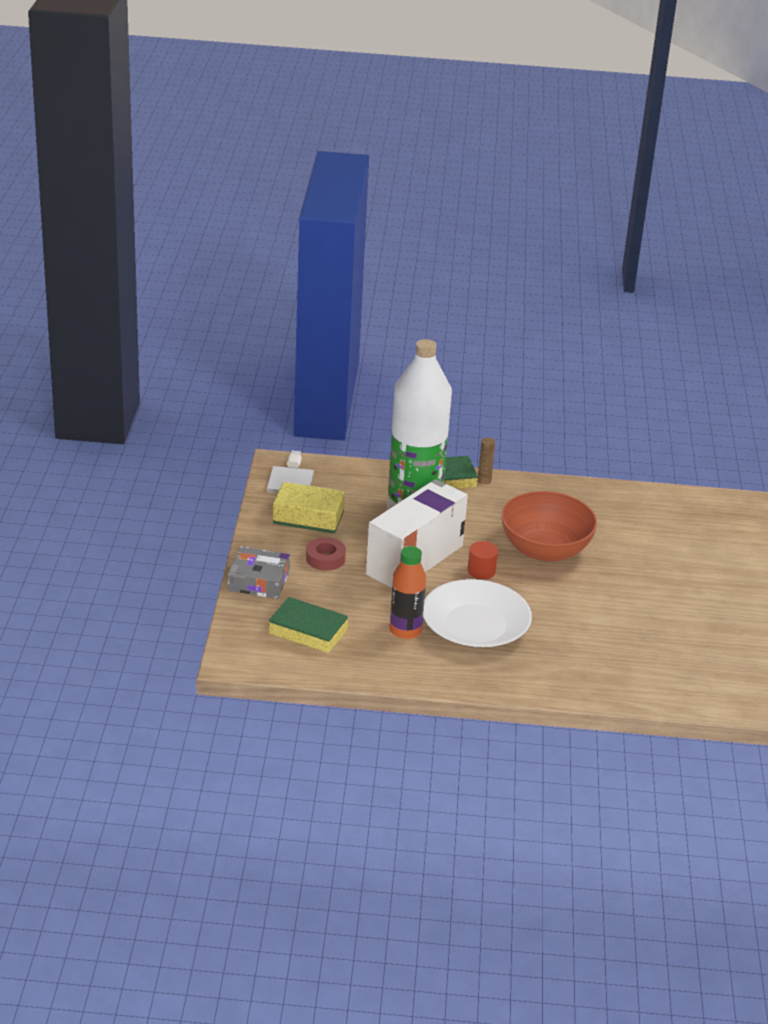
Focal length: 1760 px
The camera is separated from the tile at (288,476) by 2.9 meters.
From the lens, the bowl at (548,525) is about 2.8 meters away.
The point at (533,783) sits 3.6 meters from the camera.
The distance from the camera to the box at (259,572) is 2.6 meters.
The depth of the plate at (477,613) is 2.6 meters.
